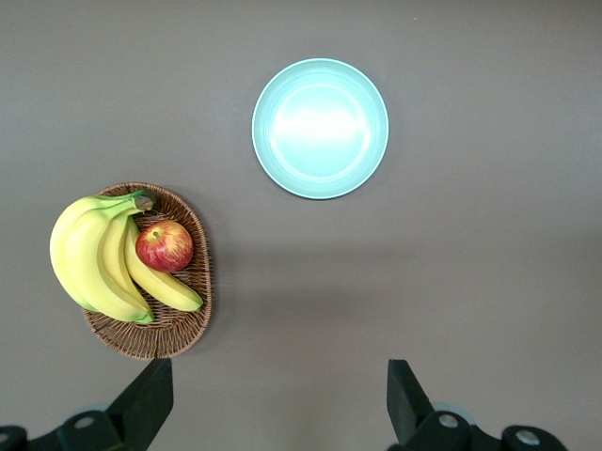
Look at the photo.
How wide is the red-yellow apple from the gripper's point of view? 78mm
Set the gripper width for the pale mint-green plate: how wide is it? 197mm
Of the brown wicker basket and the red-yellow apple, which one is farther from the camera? the brown wicker basket
